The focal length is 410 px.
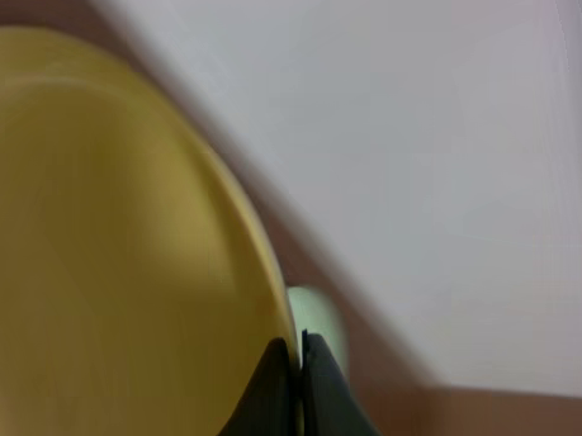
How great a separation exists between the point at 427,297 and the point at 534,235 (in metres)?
0.21

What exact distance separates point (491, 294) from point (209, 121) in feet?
1.54

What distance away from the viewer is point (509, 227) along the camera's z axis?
19.29 inches

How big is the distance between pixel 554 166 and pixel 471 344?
43.9 cm

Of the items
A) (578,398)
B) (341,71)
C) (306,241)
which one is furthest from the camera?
(578,398)

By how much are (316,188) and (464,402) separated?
67.5 cm

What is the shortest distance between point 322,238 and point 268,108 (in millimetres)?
234

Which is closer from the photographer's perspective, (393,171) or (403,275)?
(393,171)

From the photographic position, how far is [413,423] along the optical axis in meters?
0.75

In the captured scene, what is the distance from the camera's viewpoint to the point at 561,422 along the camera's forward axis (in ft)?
2.60

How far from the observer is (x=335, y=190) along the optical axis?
0.52m

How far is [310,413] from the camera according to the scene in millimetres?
62

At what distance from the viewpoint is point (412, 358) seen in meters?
0.80

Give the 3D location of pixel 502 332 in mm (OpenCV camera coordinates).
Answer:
(351, 190, 684)

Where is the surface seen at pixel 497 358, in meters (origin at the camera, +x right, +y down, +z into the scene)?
(0.381, 0.258, 0.760)

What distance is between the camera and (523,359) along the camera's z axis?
29.18 inches

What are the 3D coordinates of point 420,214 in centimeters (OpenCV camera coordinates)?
(16.0, -0.4, 51.2)

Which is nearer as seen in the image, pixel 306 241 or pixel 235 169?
pixel 235 169

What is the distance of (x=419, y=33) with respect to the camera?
0.34m

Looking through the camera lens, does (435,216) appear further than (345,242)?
No

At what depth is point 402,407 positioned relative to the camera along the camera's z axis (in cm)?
73.2

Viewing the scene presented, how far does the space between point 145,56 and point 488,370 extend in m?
0.81

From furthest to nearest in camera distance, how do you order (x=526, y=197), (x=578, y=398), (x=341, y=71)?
1. (x=578, y=398)
2. (x=526, y=197)
3. (x=341, y=71)
